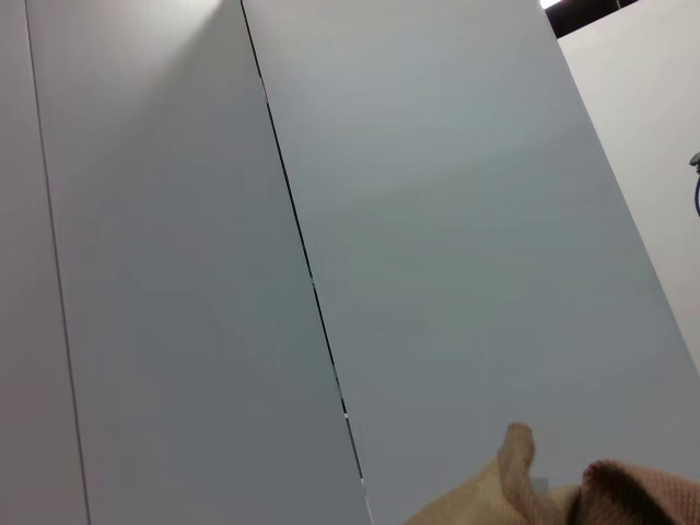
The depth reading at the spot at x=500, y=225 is 0.846 m.
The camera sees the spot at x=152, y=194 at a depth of 0.669 m.
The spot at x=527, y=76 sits 0.849 m from the camera.
